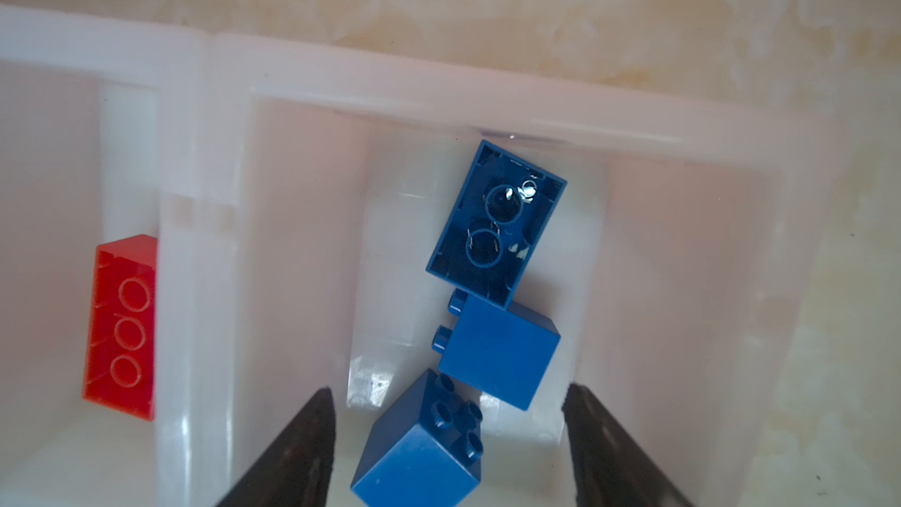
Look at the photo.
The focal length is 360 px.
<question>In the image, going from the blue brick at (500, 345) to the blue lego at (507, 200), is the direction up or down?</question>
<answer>up</answer>
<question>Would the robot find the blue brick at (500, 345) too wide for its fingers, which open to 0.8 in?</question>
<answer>yes</answer>
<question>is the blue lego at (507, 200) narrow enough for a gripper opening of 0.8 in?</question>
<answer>no</answer>
